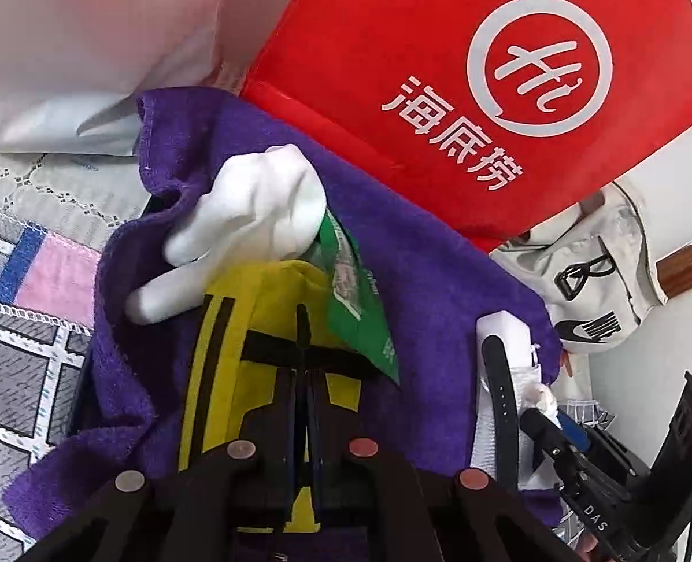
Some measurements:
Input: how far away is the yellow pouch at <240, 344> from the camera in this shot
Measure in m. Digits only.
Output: 0.115
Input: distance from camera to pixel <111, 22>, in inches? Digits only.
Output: 3.1
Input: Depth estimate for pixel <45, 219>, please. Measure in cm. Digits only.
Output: 11.7
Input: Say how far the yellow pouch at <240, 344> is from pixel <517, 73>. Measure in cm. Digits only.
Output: 17.6
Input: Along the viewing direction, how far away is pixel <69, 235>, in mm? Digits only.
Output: 123
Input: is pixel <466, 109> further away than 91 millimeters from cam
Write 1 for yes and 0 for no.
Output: 1
